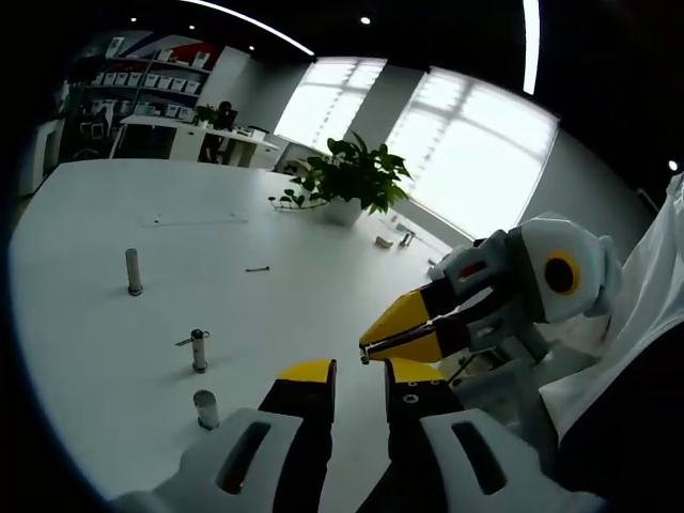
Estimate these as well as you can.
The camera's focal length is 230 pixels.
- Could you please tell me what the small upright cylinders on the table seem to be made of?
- Metal
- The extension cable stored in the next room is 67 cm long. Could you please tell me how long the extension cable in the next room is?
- 67 cm
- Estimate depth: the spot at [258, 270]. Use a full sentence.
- From the lens, the spot at [258, 270] is about 40.0 cm away.
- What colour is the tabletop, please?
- White
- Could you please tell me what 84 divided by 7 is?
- 12
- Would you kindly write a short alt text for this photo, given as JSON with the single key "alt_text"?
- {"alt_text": "Wide-angle view of robot grippers over a table holding small parts and a potted plant, in a room with bright windows"}
